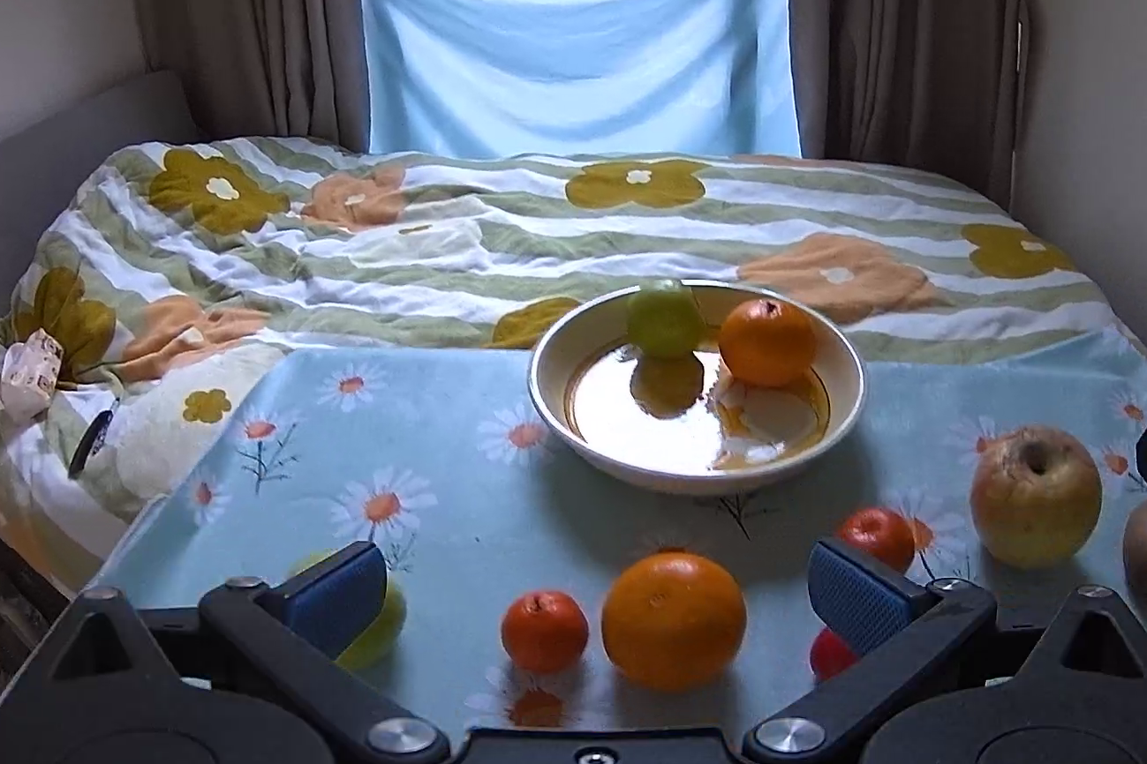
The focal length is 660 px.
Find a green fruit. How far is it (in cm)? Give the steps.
Position in the image: (662, 317)
Endpoints: (666, 280), (666, 358)
Size in the image = 358 − 280 = 78 px
Physical size ≈ 5.1 cm
Depth = focal length × physical size / size in the image = 660 × 5.1 / 78 = 43.2 cm
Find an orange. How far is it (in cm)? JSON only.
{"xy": [673, 616], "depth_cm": 24.1}
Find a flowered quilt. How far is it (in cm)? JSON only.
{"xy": [192, 265], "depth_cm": 102.5}
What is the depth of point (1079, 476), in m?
0.251
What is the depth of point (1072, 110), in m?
0.996
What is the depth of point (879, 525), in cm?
28.3
